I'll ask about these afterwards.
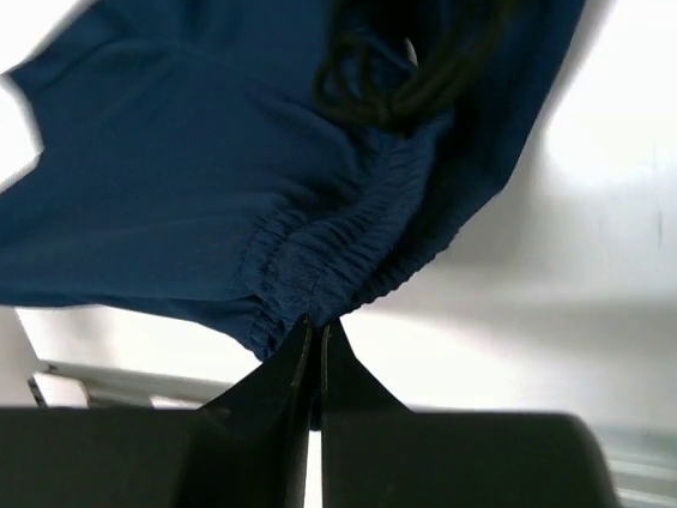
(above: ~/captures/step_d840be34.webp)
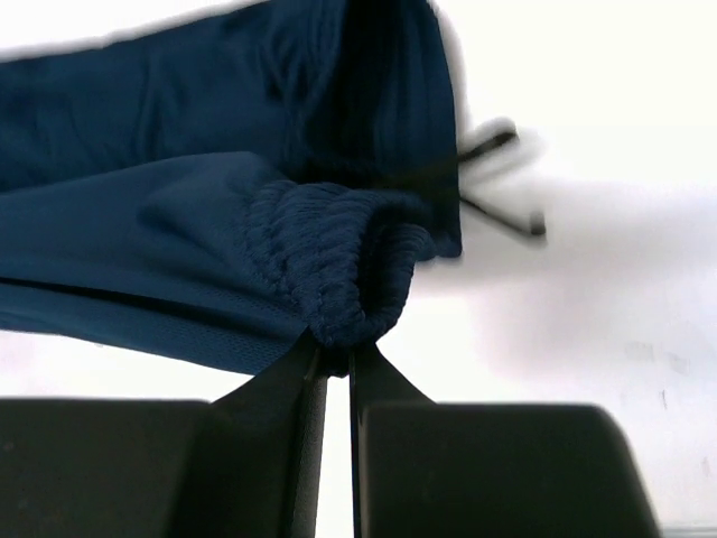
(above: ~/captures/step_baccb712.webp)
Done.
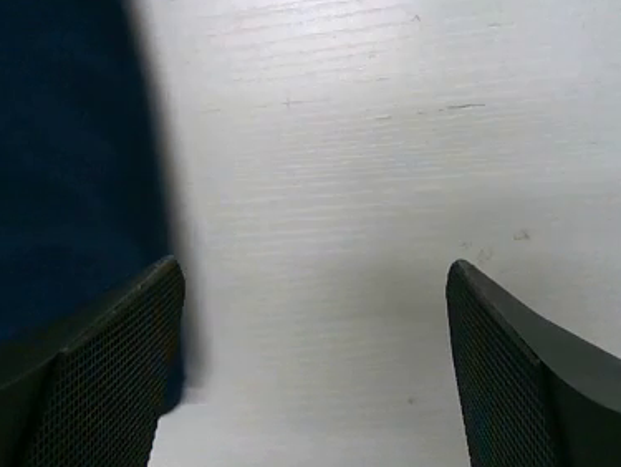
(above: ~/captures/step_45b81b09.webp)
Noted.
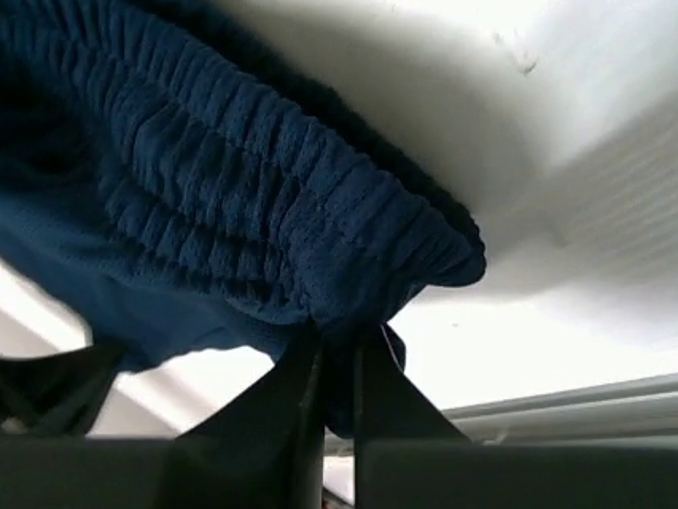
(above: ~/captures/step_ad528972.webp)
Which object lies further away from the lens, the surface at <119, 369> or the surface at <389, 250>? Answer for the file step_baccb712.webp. surface at <119, 369>
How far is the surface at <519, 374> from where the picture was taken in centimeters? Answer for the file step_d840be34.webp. 25.5
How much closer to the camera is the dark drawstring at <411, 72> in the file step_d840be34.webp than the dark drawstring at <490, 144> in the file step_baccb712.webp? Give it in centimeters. 3.3
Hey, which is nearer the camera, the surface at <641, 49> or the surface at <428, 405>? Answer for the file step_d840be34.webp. surface at <641, 49>
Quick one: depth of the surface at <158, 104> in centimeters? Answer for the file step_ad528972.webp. 15.6
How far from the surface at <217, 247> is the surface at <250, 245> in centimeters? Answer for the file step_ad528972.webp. 0.9
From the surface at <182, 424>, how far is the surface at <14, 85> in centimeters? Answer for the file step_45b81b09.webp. 15.5
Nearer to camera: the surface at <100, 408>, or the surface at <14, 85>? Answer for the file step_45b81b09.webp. surface at <100, 408>
